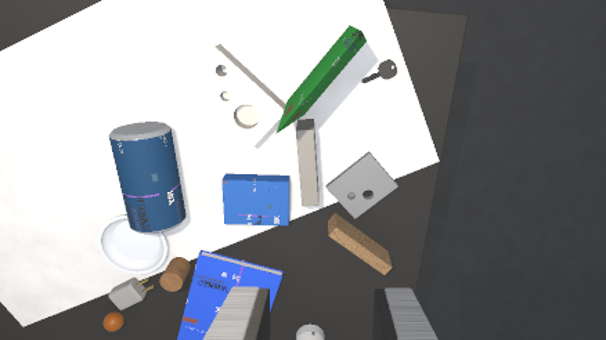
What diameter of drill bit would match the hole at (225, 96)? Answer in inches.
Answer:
0.5 in
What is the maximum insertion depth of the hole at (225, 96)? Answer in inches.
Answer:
0.5 in
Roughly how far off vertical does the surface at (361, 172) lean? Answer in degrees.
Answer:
89 deg
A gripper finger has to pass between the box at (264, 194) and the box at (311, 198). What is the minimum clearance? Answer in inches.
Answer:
0.6 in
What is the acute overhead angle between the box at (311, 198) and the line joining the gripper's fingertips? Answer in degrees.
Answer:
86 deg
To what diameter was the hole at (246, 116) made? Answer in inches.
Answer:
1.2 in
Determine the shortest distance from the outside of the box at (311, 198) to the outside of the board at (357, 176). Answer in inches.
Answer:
0.4 in
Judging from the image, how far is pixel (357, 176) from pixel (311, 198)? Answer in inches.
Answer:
2.9 in
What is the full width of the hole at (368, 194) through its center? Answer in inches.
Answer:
0.6 in
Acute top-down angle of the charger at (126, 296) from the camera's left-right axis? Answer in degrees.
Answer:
29 deg
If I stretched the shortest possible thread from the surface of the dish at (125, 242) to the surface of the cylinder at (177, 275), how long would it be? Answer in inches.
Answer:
0.3 in
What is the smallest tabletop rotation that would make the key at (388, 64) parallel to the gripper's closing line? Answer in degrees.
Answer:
26 deg
